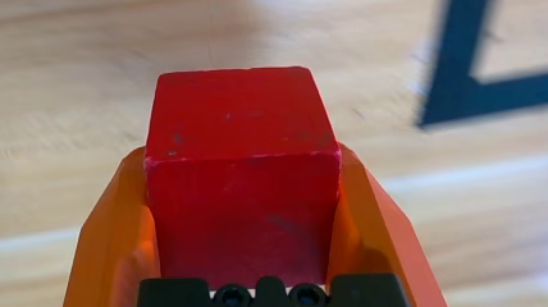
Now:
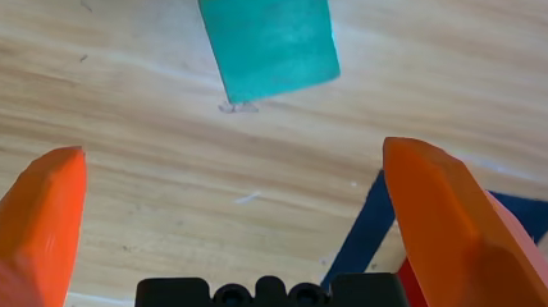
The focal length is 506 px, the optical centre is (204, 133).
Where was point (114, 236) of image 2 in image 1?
[106, 122]
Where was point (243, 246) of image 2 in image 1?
hidden
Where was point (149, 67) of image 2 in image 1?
out of view
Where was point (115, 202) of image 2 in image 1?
[84, 68]
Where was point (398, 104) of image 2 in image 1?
out of view
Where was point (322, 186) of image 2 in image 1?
out of view
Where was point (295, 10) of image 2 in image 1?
out of view
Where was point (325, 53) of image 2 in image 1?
out of view
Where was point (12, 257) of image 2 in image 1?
on the gripper
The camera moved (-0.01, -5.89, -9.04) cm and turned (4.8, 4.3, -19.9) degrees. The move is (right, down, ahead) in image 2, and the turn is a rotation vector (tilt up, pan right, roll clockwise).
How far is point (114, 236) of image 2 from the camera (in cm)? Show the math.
Match in image 1: (106, 122)
Lens distortion: small
Corrected for the turn = (106, 122) rotated by (-4.8, -4.3, 19.9) degrees = (69, 124)
Disparity in y = 124 − 236 = -112 px
Pixels from centre = 124 − 133 = -9 px
Depth = (focal length × move down − pixels from centre × move ahead) / disparity = (506 × (-5.89) − (-9) × (-9.04)) / (-112) = (-2980.34 − 81.36) / (-112) = -3061.7 / (-112) = 27.3 cm
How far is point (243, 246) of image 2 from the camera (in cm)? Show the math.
Match in image 1: hidden, so can't triangulate
Estimated depth ≈ 27.6 cm
